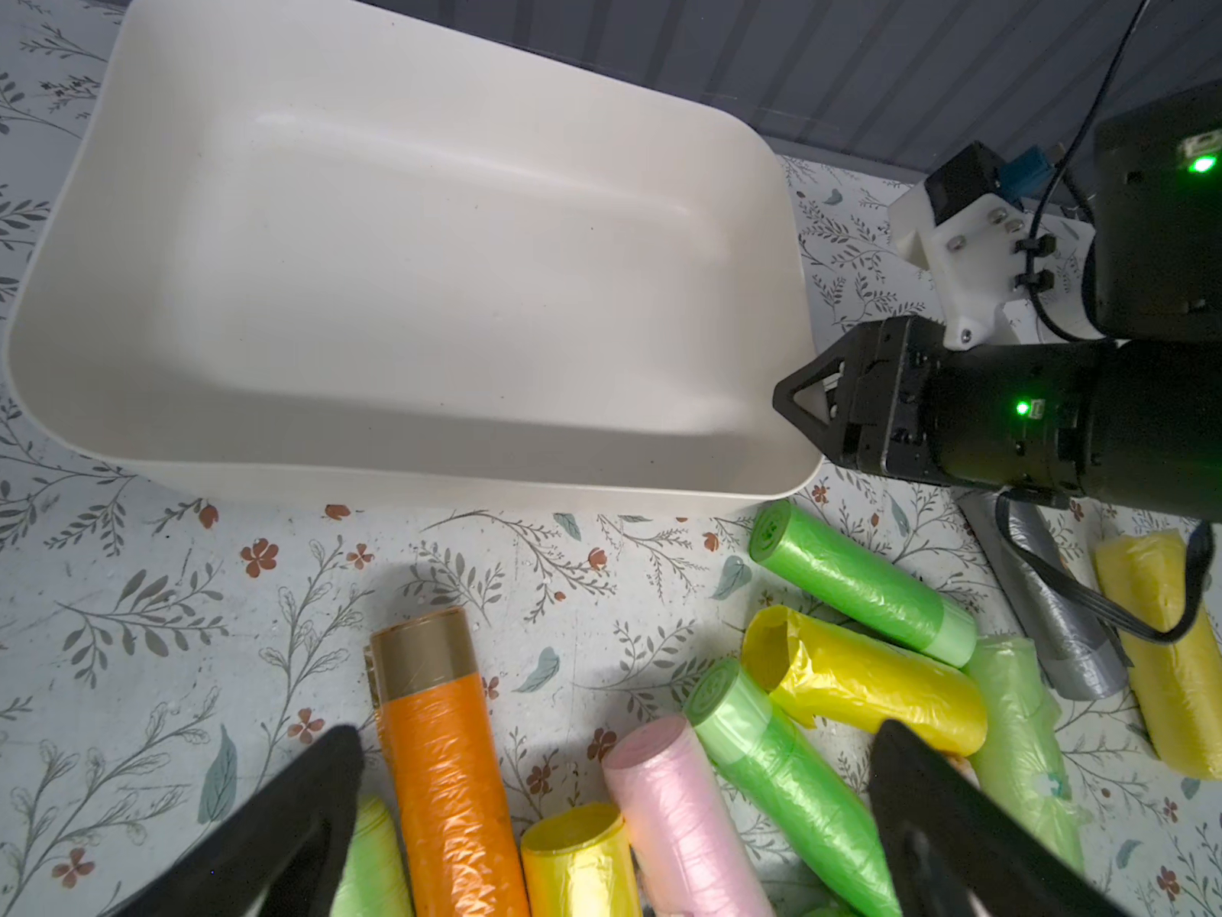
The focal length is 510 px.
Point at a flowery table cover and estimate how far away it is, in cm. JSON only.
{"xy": [121, 632], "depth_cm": 22.9}
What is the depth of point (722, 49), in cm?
42.4
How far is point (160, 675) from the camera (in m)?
0.228
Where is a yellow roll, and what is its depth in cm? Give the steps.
Position in the image: (829, 673)
Endpoints: (742, 648), (985, 733)
Apparent size = sqrt((985 - 742)^2 + (733 - 648)^2) = 257 px
Real size ≈ 14.7 cm
Distance = focal length * real size / apparent size = 510 * 14.7 / 257 = 29.2 cm
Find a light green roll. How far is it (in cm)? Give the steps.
Position in the image: (798, 545)
Endpoints: (755, 522), (972, 651)
Apparent size = sqrt((972 - 755)^2 + (651 - 522)^2) = 252 px
Real size ≈ 15.3 cm
Distance = focal length * real size / apparent size = 510 * 15.3 / 252 = 31.0 cm
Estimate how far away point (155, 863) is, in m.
0.210
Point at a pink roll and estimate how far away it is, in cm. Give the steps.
Position in the image: (696, 867)
Endpoints: (635, 852), (728, 812)
Apparent size = sqrt((728 - 635)^2 + (852 - 812)^2) = 101 px
Real size ≈ 4.6 cm
Distance = focal length * real size / apparent size = 510 * 4.6 / 101 = 23.2 cm
